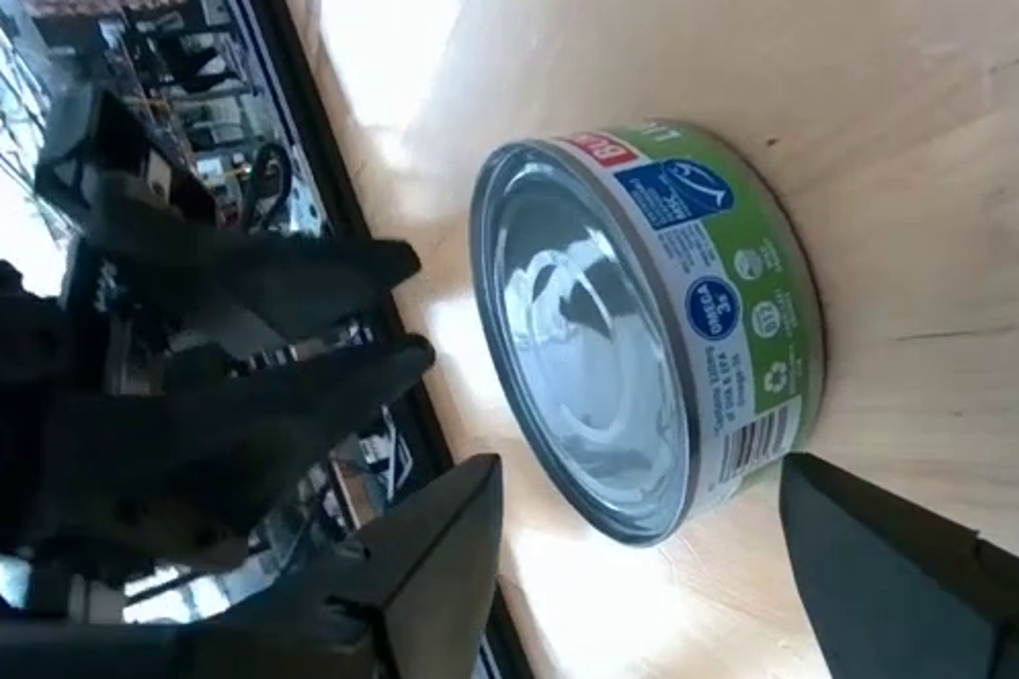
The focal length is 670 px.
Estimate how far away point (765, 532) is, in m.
0.158
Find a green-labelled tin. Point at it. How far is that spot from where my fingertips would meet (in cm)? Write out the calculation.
Where the fingertips would meet: at (649, 483), depth ~ 10.9 cm
Green-labelled tin: at (644, 290), depth ~ 10.7 cm
Forward = object depth - fingertip depth = 10.7 - 10.9 = -0.2 cm
Right of the fingertips ~ -0.1 cm
Down from the fingertips ~ -3.1 cm
Straight-line distance = sqrt(forward**2 + right**2 + down**2) = sqrt((-0.2)**2 + (-0.1)**2 + (-3.1)**2) = 3.1 cm
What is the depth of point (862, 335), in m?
0.113
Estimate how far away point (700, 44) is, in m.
0.123
